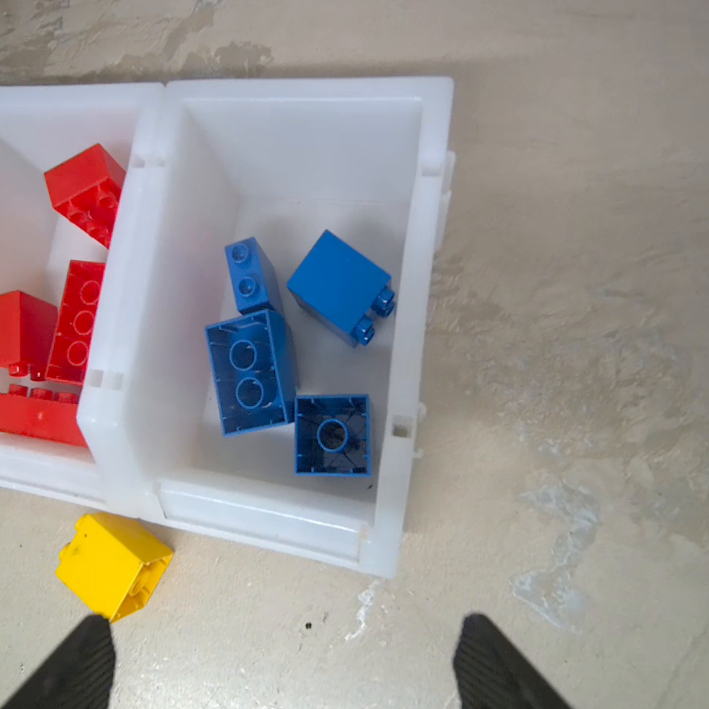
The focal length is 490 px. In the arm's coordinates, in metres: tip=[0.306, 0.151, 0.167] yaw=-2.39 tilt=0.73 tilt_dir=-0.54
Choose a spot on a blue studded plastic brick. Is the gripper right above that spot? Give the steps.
Blue studded plastic brick: at (329, 419)
Spot straight below the gripper: (355, 570)
Error right in the picture: about -0.009 m
Error up in the picture: about 0.059 m
Picture right, in the arm's axes = (cos(yaw), sin(yaw)) = (cos(-2.39), sin(-2.39)) = (-0.731, -0.683)
Picture up, in the arm's axes = (-sin(yaw), cos(yaw)) = (0.683, -0.731)
Move = error right * picture right + error up * picture up = -0.009 * (-0.731, -0.683) + 0.059 * (0.683, -0.731) = (0.047, -0.037) m
Target = tip + move = (0.306, 0.151) + (0.047, -0.037) = (0.353, 0.114) m
Distance to move = sqrt(0.047^2 + (-0.037)^2) = 0.060 m
Lined up (within 0.02 m)? 0.060 >= 0.02, so no
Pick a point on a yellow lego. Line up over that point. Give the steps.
Yellow lego: at (115, 559)
Spot straight below the gripper: (355, 570)
Error right in the picture: about -0.115 m
Error up in the picture: about 0.000 m
Picture right, in the arm's axes = (cos(yaw), sin(yaw)) = (cos(-2.39), sin(-2.39)) = (-0.731, -0.683)
Picture up, in the arm's axes = (-sin(yaw), cos(yaw)) = (0.683, -0.731)
Move = error right * picture right + error up * picture up = -0.115 * (-0.731, -0.683) + 0.000 * (0.683, -0.731) = (0.084, 0.079) m
Target = tip + move = (0.306, 0.151) + (0.084, 0.079) = (0.390, 0.230) m
Distance to move = sqrt(0.084^2 + 0.079^2) = 0.115 m
Lined up before the move (within 0.02 m)? 0.115 >= 0.02, so no
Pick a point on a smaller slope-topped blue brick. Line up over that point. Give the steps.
Smaller slope-topped blue brick: at (339, 285)
Spot straight below the gripper: (355, 570)
Error right in the picture: about -0.004 m
Error up in the picture: about 0.117 m
Picture right, in the arm's axes = (cos(yaw), sin(yaw)) = (cos(-2.39), sin(-2.39)) = (-0.731, -0.683)
Picture up, in the arm's axes = (-sin(yaw), cos(yaw)) = (0.683, -0.731)
Move = error right * picture right + error up * picture up = -0.004 * (-0.731, -0.683) + 0.117 * (0.683, -0.731) = (0.083, -0.083) m
Target = tip + move = (0.306, 0.151) + (0.083, -0.083) = (0.389, 0.068) m
Distance to move = sqrt(0.083^2 + (-0.083)^2) = 0.117 m
Lined up before the move (within 0.02 m)? 0.117 >= 0.02, so no
